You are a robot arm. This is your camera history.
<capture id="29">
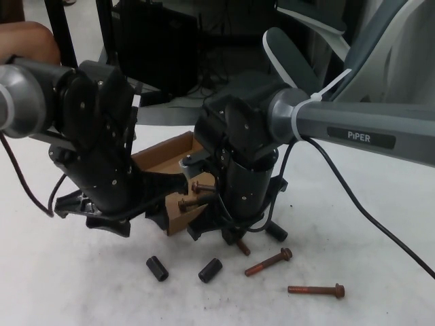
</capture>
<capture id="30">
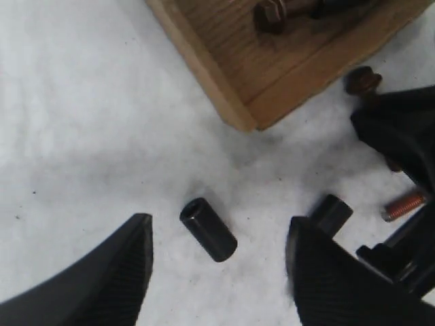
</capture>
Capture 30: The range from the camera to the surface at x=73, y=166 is 164 millimetres.
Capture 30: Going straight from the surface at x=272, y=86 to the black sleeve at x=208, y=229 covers 83 millimetres.
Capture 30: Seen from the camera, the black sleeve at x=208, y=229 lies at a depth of 176 millimetres.
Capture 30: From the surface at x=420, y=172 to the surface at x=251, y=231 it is 95 millimetres.
